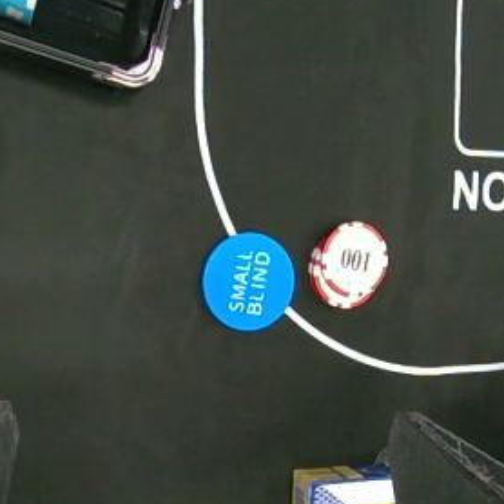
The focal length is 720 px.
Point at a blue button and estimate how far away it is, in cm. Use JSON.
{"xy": [249, 276], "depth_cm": 36.5}
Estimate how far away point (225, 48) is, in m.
0.350
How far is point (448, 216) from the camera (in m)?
0.406
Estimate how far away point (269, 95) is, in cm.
36.1
